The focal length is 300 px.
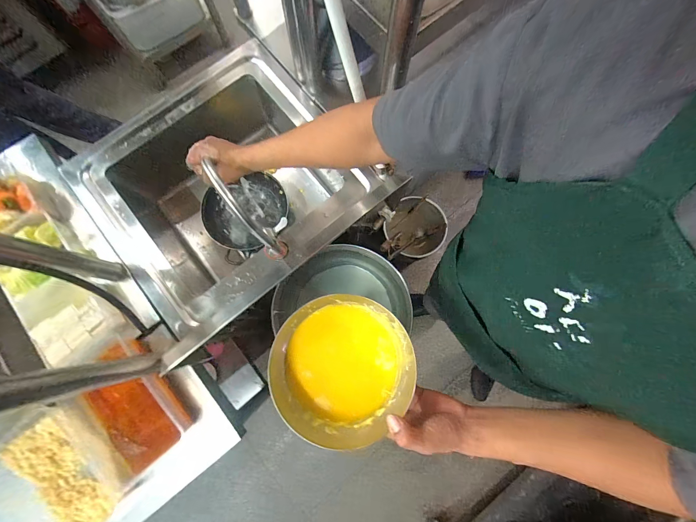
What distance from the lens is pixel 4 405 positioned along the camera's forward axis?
32.3 cm

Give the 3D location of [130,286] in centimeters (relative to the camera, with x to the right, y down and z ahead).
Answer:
(-49.6, 5.8, 68.1)

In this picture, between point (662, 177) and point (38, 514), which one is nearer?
point (662, 177)

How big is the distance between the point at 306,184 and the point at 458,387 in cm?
113.9

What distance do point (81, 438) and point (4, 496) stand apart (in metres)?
0.165

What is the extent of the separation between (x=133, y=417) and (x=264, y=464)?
40.04 inches

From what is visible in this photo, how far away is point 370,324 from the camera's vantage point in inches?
17.49

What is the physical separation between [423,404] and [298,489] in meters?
1.325

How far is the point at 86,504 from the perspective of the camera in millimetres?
586

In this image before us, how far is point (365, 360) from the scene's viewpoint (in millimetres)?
444

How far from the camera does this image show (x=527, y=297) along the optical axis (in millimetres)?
325

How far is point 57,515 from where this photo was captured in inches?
22.57

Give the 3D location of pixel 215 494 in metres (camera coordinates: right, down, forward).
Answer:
(-0.596, 1.050, 1.343)

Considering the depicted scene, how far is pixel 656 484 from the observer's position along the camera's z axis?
1.044ft

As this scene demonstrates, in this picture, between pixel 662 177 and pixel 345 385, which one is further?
pixel 345 385

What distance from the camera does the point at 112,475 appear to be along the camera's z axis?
576 mm

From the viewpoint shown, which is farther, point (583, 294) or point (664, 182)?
point (583, 294)

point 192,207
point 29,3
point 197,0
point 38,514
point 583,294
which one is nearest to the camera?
point 583,294

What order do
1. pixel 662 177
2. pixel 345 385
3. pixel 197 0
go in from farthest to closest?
pixel 197 0 → pixel 345 385 → pixel 662 177

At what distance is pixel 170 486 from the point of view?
607 mm

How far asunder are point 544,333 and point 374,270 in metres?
0.998

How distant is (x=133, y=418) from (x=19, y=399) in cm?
31.4

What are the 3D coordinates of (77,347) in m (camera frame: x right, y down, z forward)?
(-0.549, 0.176, 0.604)
